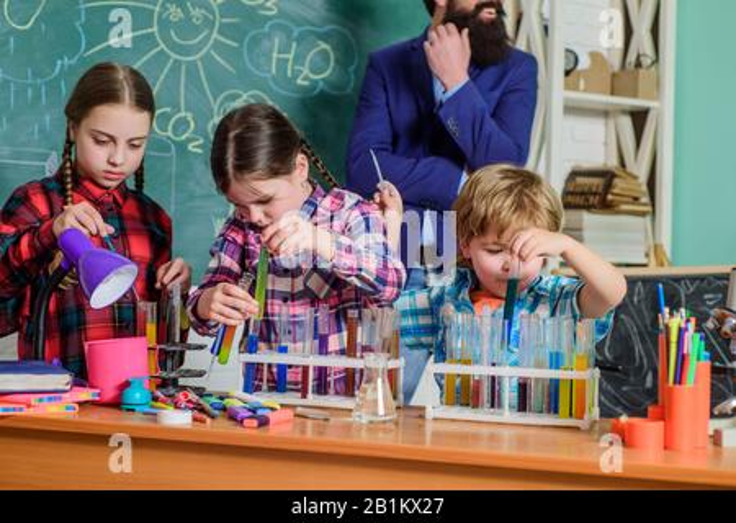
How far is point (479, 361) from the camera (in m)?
2.622
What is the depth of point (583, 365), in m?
2.566
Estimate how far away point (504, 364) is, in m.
2.606
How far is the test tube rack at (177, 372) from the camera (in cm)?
281.7
